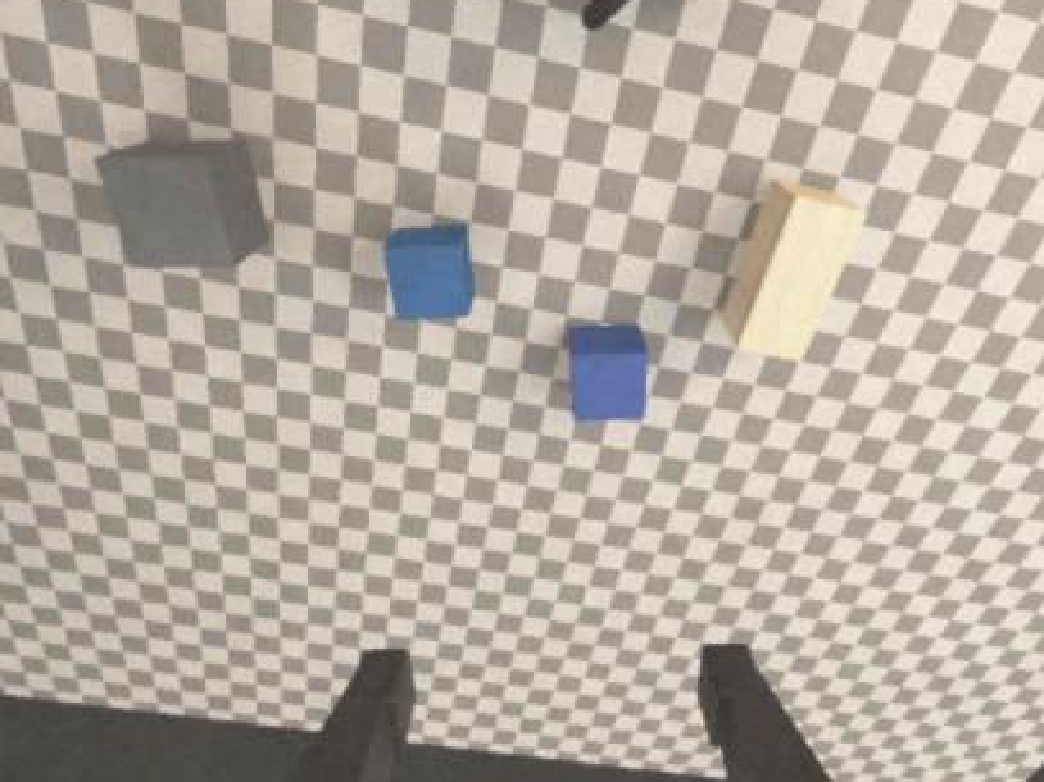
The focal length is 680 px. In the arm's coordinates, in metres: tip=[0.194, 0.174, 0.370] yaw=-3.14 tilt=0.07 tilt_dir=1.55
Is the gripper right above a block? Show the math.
Block: at (609, 373)
Spot straight below the gripper: (550, 268)
Offset right in the image ≈ 0.033 m
Offset up in the image ≈ -0.046 m
Image right, in the arm's axes = (cos(yaw), sin(yaw)) = (cos(-3.14), sin(-3.14)) = (-1.000, -0.002)
Image up, in the arm's axes = (-sin(yaw), cos(yaw)) = (0.002, -1.000)
Move = offset right · image right + offset up · image up = 0.033 · (-1.000, -0.002) + (-0.046) · (0.002, -1.000) = (-0.033, 0.046) m
Target = tip + move = (0.194, 0.174) + (-0.033, 0.046) = (0.161, 0.220) m
Distance to move = √((-0.033)² + 0.046²) = 0.057 m
Lined up (within 0.02 m)? 0.057 ≥ 0.02, so no
